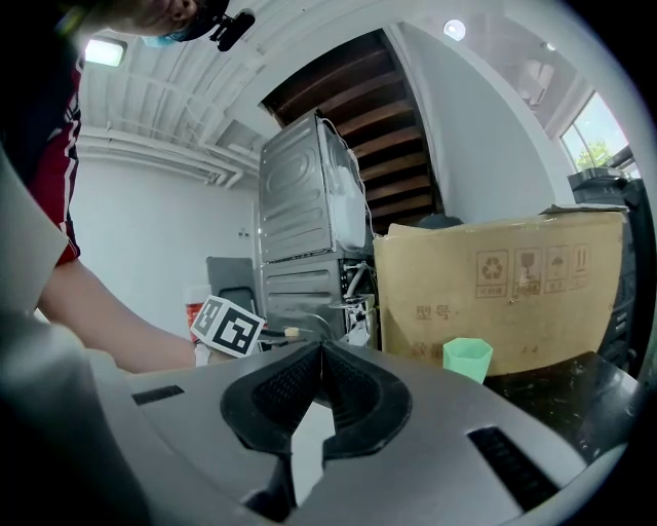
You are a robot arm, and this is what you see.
| camera depth of the spot at pixel (x=233, y=195) | 2.10 metres |
| depth margin the spot at pixel (x=303, y=232) over the spot at pixel (x=383, y=327) | 0.43 metres |
| far object the spot at pixel (x=284, y=311) vs the spot at pixel (x=438, y=210) | The spot at pixel (x=438, y=210) |
| closer to viewer the spot at pixel (x=331, y=231) vs the spot at pixel (x=462, y=348) | The spot at pixel (x=462, y=348) |
| the spot at pixel (x=303, y=232)–the spot at pixel (x=331, y=231) distance | 0.15 metres |
